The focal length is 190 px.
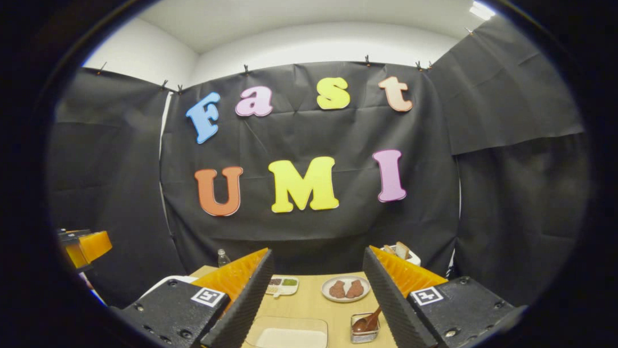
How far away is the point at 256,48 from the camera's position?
1.388 meters

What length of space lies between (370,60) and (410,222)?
1419 millimetres

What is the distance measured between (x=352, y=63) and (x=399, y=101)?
1.589ft

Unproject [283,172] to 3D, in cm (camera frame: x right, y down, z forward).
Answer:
(-14.1, -0.9, 98.8)

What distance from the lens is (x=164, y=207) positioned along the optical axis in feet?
2.857

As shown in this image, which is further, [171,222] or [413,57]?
[413,57]

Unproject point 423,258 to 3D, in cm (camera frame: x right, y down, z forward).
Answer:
(68.9, 57.3, 83.5)

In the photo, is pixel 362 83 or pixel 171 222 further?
pixel 362 83

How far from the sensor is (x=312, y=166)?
0.991 m

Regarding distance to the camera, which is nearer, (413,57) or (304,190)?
(304,190)

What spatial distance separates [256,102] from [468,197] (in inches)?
57.19

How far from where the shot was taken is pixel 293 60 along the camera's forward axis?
48.52 inches

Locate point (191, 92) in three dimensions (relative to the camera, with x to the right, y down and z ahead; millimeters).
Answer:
(-857, -679, 994)

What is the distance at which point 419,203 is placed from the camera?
2.961 ft

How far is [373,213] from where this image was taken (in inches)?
35.98

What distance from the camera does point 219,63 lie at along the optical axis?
1419mm

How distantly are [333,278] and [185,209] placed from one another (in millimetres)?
946

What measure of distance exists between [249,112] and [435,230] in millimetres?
1396

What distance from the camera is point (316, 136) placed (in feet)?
3.331

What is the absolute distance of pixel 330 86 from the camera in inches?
42.03

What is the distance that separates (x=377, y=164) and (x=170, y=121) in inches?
53.45
